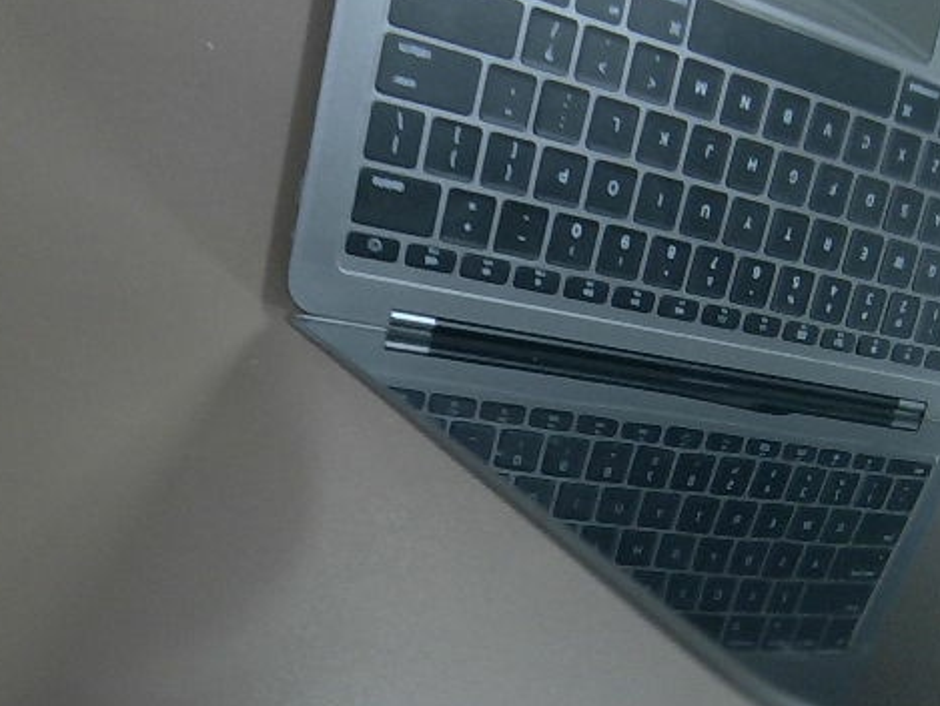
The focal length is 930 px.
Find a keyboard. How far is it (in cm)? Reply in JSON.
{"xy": [598, 137], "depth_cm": 29.1}
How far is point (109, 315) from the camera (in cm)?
26.0
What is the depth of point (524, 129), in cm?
28.2
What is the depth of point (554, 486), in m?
0.160
